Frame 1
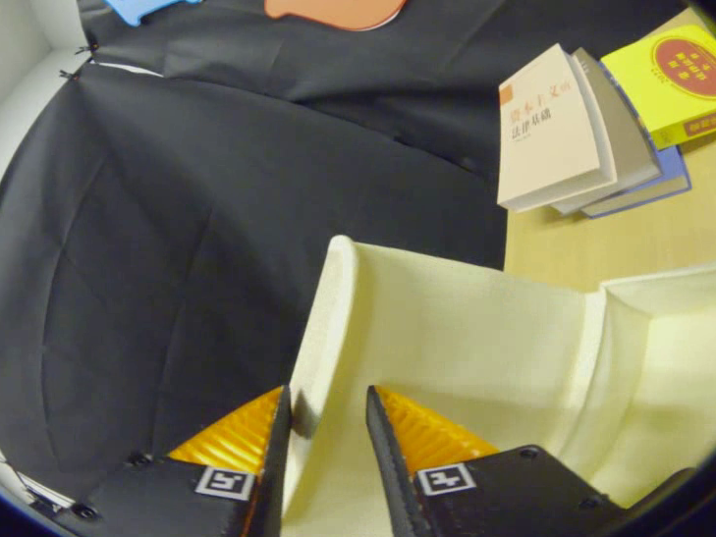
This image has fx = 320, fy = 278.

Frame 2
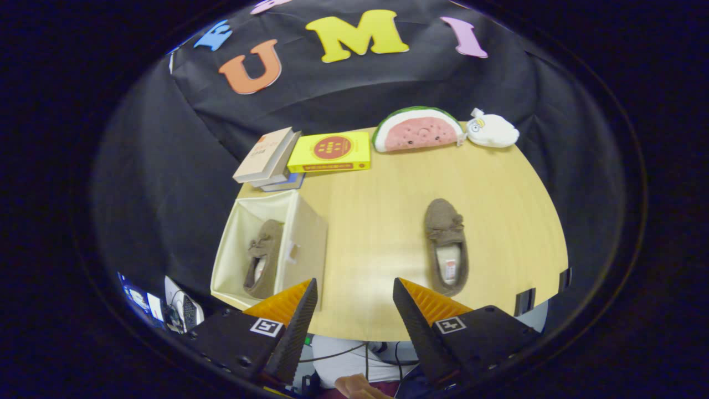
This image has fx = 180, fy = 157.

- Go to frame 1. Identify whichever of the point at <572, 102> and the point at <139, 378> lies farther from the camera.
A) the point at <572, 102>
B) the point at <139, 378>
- B)
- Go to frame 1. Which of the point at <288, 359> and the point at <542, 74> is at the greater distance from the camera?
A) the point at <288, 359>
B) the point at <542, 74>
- A)
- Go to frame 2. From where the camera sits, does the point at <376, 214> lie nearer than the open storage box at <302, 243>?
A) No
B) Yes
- A)
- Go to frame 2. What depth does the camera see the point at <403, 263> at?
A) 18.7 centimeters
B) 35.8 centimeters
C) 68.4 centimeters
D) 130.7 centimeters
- B)
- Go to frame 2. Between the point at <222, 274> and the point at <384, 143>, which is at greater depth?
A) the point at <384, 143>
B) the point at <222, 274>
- A)
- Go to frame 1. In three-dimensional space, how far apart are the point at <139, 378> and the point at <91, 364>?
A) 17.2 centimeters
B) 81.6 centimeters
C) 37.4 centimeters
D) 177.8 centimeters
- A)
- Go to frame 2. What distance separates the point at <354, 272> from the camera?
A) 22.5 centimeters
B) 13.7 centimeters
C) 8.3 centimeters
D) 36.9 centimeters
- D)
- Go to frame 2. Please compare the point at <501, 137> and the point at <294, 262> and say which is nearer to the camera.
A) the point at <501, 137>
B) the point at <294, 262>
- B)
